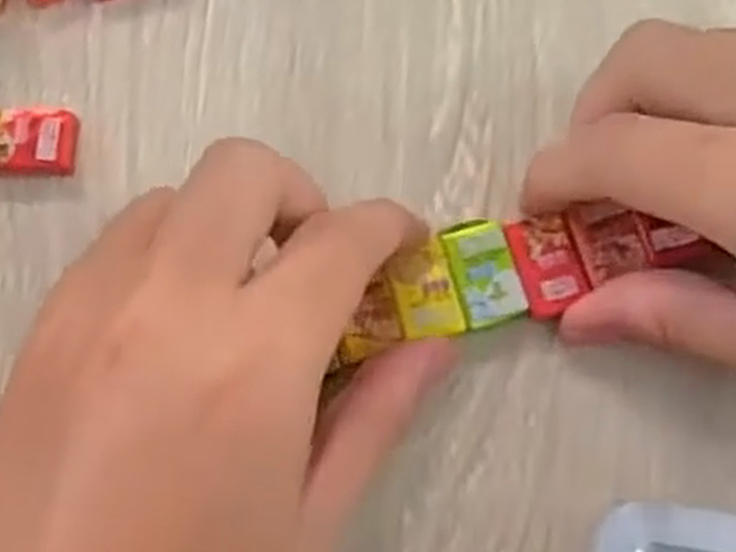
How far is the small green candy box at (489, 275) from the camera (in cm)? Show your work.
Endpoints: (467, 221), (499, 324)
True span: about 2.8 cm
Span in pixels = sqrt((499 - 467)^2 + (324 - 221)^2) = 108 px
Focal length: about 1070 px
Distance from the camera = focal length * true span / span in pixels = 1070 * 2.8 / 108 = 27.7 cm
